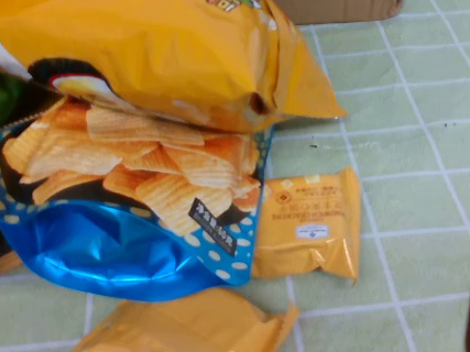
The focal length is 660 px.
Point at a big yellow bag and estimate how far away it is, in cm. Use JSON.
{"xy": [115, 1], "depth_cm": 26.7}
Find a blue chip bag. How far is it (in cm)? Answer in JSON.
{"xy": [126, 211], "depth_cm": 25.9}
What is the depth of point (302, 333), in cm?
29.8
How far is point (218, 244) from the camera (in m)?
0.276
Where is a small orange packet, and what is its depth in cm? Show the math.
Pixel: (312, 222)
Endpoints: (260, 222), (360, 224)
Size in the image = sqrt((360 - 260)^2 + (224 - 222)^2) = 100 px
True size ≈ 4.8 cm
Depth = focal length * true size / size in the image = 660 * 4.8 / 100 = 31.7 cm
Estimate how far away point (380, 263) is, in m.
0.325
